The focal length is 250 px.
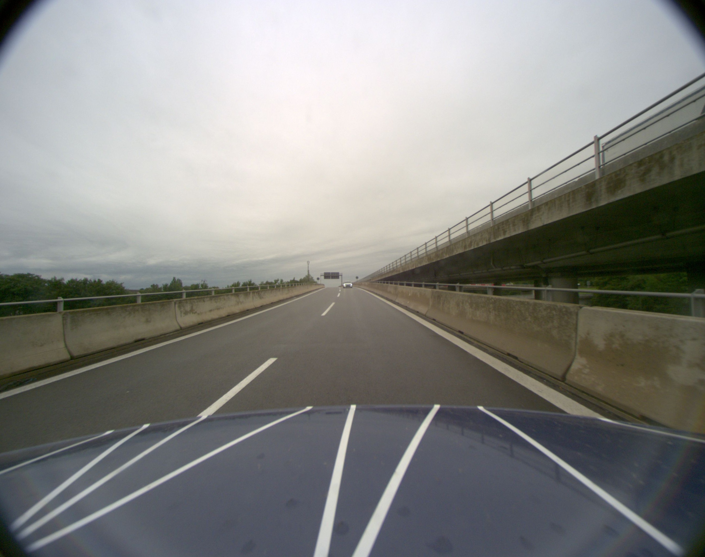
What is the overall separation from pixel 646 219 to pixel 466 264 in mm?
12372

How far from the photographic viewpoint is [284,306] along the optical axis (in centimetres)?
1689

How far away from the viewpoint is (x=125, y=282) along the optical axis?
6747 centimetres

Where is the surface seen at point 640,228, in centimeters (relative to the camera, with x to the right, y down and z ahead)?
(915, -167, 791)

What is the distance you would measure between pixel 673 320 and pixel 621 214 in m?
91.0

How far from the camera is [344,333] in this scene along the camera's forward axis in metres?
7.73

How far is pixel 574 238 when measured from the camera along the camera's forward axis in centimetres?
952

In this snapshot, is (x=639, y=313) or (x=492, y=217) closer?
(x=492, y=217)

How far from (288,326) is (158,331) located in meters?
3.89

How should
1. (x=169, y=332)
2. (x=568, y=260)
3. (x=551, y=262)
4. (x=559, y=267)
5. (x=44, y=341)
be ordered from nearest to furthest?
(x=44, y=341) < (x=169, y=332) < (x=568, y=260) < (x=551, y=262) < (x=559, y=267)

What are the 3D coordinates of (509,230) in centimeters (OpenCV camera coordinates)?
(585, -190, 932)

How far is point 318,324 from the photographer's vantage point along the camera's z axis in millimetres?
9382

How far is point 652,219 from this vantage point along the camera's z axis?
6.97 m

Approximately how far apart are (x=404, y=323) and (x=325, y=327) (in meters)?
2.83

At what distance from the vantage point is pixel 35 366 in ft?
15.2

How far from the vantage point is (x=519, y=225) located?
8.75 metres

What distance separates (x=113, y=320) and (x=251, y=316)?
6.31m

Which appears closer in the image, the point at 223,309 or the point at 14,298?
the point at 223,309

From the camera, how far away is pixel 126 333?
21.3 feet

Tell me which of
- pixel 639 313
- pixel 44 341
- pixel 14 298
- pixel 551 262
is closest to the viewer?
pixel 44 341

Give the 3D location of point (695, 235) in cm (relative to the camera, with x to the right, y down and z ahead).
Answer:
(800, -107, 581)

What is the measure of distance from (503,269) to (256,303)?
547 inches

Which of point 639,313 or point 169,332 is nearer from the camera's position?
point 169,332
